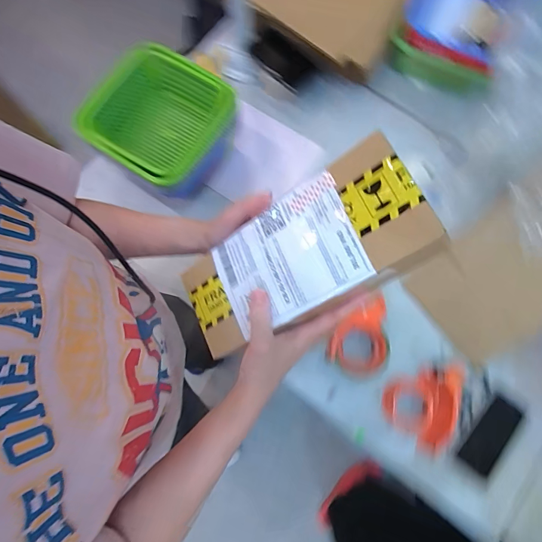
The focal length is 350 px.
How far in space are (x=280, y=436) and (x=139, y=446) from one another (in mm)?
1050

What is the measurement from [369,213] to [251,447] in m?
1.243

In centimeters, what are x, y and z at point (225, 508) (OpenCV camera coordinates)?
(-17.3, 89.9, 131.6)

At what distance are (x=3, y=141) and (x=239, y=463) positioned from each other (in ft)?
4.016

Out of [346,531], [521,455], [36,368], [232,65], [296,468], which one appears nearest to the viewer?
[36,368]

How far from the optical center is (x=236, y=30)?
0.738 metres

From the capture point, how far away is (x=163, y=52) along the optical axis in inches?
24.22

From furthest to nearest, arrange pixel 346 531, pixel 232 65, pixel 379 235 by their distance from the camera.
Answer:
pixel 346 531 > pixel 232 65 > pixel 379 235

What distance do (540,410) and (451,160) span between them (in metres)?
0.476

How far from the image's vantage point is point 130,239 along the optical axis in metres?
0.415

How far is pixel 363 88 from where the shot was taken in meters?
0.758

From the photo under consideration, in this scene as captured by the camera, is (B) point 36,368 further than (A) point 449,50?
No

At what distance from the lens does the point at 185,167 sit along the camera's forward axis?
0.568 m

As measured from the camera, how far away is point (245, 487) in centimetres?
128.0

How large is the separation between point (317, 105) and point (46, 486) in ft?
2.555

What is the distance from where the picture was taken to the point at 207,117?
2.084ft

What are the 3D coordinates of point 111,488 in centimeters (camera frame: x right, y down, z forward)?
(-12.3, 16.8, 26.8)

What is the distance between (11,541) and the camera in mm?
185

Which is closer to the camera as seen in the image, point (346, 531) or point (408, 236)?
point (408, 236)

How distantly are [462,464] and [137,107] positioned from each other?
0.861 m

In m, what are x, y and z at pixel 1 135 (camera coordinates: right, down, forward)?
(-0.447, -0.225, 0.576)

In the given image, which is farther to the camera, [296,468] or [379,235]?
[296,468]

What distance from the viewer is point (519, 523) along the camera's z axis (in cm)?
54.9
